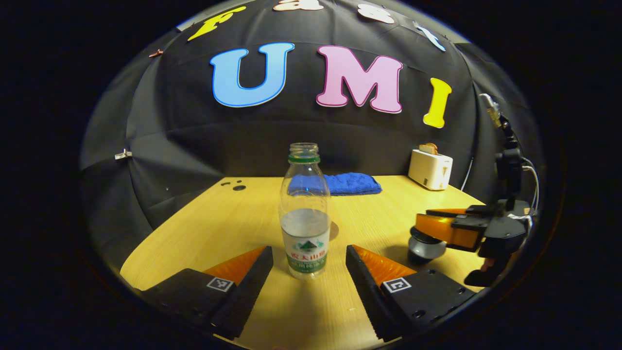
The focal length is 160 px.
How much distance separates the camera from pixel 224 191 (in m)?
0.502

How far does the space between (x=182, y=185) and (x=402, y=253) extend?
0.833 meters

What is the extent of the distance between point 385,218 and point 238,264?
0.373 m

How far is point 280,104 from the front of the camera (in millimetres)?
484

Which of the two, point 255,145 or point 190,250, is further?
point 255,145

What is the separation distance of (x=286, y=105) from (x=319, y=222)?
48.3 cm

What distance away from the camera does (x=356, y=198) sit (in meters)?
0.482

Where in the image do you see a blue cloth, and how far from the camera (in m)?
(353, 184), 0.524 m

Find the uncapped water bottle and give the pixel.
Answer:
[304, 213]

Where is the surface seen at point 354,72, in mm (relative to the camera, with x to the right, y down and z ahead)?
(160, -433, 431)

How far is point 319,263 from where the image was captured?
0.606 ft

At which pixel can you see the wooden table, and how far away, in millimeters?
(204, 228), 301 millimeters

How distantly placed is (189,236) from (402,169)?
86.7 cm

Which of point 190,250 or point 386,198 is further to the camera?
point 386,198

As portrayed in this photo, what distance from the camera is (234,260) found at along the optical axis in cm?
10.9

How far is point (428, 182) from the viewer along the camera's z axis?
0.514m

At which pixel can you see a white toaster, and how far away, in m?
[430,168], 0.500 m

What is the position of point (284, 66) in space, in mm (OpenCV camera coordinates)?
(-95, -442, 409)

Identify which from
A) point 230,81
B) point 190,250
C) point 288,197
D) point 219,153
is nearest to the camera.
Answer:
point 288,197

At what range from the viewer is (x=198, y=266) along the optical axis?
0.613ft

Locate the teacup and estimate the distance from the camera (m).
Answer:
(423, 248), 0.177 m

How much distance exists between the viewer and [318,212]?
0.503 feet
